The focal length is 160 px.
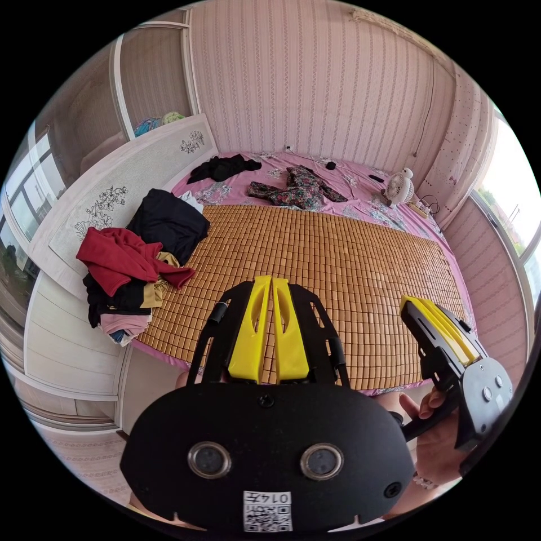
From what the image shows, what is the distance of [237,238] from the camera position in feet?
2.646

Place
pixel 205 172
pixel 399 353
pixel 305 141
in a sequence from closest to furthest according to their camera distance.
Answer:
pixel 399 353
pixel 205 172
pixel 305 141

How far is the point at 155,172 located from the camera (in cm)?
87.1

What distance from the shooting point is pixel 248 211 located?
0.931 meters

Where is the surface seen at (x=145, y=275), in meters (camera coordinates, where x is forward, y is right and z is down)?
(0.493, -0.486, -0.003)

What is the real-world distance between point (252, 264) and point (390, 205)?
3.959 ft

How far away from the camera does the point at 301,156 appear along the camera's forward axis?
150.3 centimetres

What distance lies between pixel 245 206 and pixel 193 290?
62.1cm

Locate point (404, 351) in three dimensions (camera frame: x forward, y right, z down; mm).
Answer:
(491, 559, 316)

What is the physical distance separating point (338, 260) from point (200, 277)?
25.86 inches

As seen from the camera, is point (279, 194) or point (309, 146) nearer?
point (279, 194)

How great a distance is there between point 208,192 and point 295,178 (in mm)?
671

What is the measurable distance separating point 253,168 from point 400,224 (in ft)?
4.428

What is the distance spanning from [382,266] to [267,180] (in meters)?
1.070

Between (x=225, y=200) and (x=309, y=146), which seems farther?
(x=309, y=146)

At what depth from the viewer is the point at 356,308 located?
0.602 metres

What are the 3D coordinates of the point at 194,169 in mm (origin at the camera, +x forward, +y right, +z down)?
(1281, -794, -1085)

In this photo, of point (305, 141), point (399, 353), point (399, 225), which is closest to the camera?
point (399, 353)

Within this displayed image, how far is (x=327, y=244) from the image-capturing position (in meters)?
0.783

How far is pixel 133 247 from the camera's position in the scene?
20.86 inches

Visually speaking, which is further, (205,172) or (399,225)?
(205,172)

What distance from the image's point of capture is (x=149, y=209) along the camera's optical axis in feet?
1.994

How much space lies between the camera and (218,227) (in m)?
0.859
